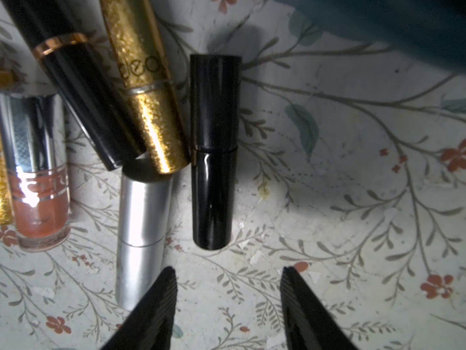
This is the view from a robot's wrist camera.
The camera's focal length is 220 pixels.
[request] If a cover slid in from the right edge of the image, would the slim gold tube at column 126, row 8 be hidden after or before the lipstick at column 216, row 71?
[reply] After
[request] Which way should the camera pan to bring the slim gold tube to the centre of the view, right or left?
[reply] Left
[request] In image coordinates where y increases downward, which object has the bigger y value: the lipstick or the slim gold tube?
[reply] The lipstick
